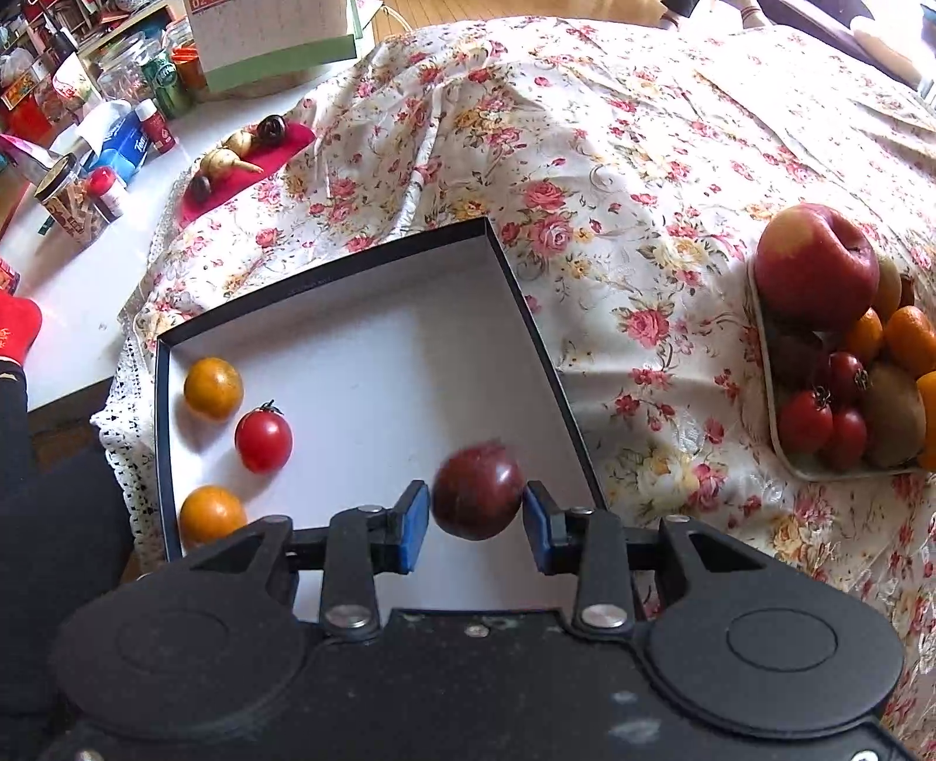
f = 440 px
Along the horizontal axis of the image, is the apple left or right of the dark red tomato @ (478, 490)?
right
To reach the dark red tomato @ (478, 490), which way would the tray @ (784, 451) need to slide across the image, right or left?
left
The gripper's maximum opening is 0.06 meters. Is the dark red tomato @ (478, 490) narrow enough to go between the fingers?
Yep.
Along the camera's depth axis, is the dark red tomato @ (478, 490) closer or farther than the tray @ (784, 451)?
closer
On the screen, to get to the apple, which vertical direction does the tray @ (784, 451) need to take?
up
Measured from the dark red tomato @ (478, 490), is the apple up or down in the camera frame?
up
